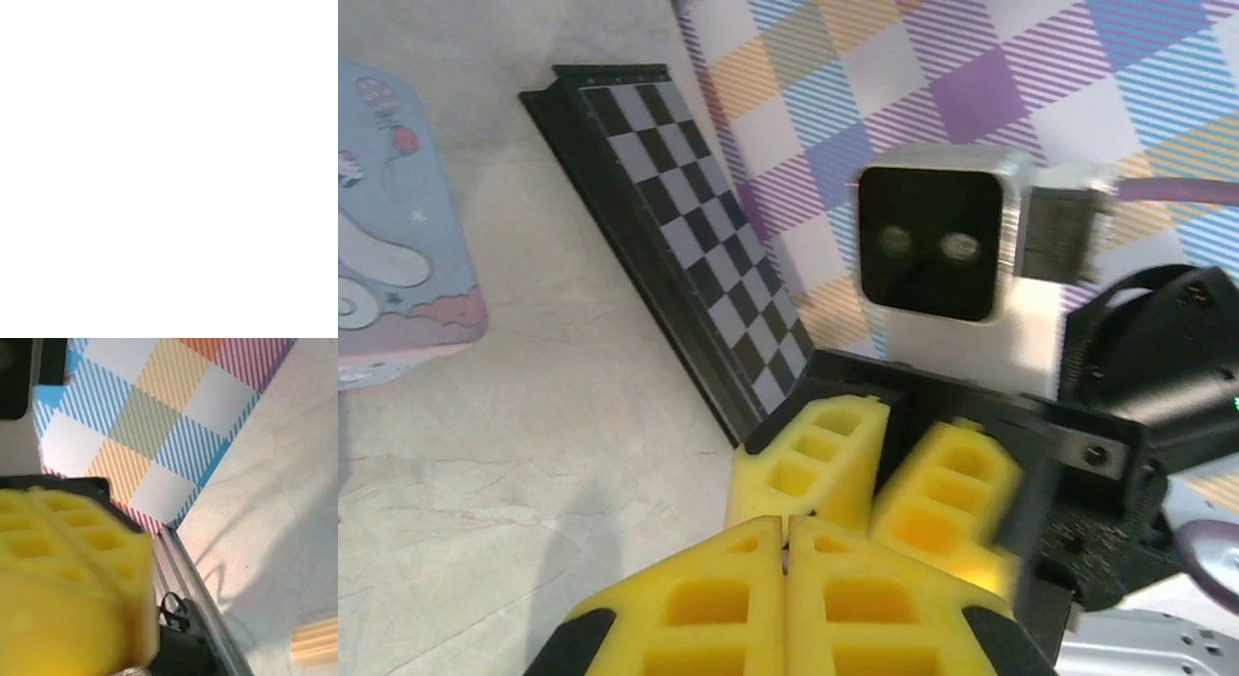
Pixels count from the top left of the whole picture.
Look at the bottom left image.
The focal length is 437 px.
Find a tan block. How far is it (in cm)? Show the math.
Location: (324, 637)
Edge pixels: (324, 619), (330, 661)
Apparent size = √((330 − 324)² + (661 − 619)²) = 42 px
Physical size ≈ 3.1 cm
Distance = focal length × physical size / apparent size = 437 × 3.1 / 42 = 32.3 cm
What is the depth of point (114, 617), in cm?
8.4
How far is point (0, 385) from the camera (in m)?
0.143
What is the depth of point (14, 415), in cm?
15.1
